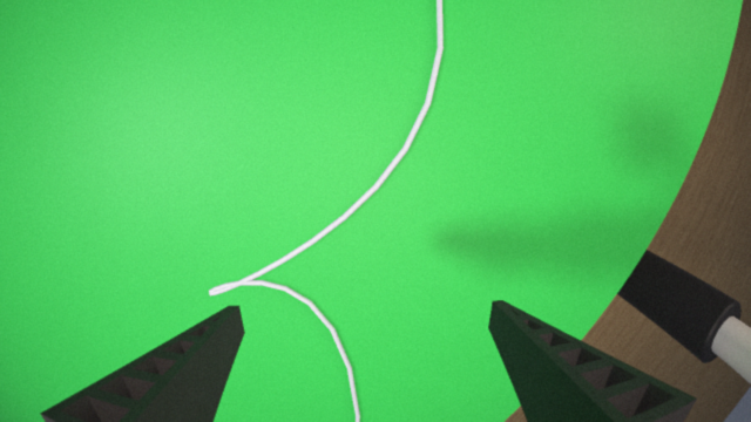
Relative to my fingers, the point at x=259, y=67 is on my left.
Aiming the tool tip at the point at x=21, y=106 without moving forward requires 29.5 cm to the left and 10.5 cm up.
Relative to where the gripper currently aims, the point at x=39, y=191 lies 27.7 cm to the left and 2.9 cm up.
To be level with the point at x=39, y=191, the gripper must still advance 10.6 cm.
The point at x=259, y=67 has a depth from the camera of 18.6 cm.
